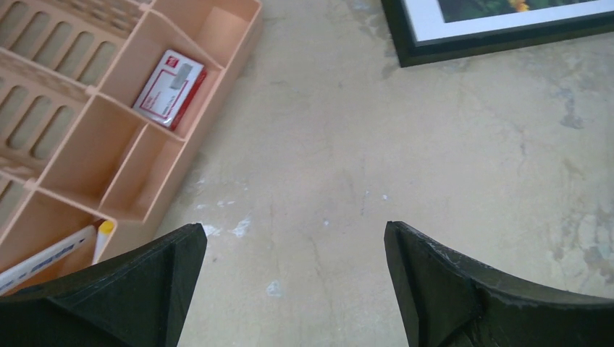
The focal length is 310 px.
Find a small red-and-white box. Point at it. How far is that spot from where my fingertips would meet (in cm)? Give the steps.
Where the fingertips would meet: pixel (295, 229), depth ≈ 14.8 cm
Small red-and-white box: pixel (177, 76), depth ≈ 29.0 cm
Forward = object depth - fingertip depth = 29.0 - 14.8 = 14.2 cm
Right of the fingertips ≈ -11.8 cm
Down from the fingertips ≈ -11.9 cm
Distance = √(forward² + right² + down²) = √(14.2² + (-11.8)² + (-11.9)²) = 22.0 cm
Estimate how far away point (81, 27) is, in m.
0.321
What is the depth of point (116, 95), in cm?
25.3
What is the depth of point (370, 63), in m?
0.365
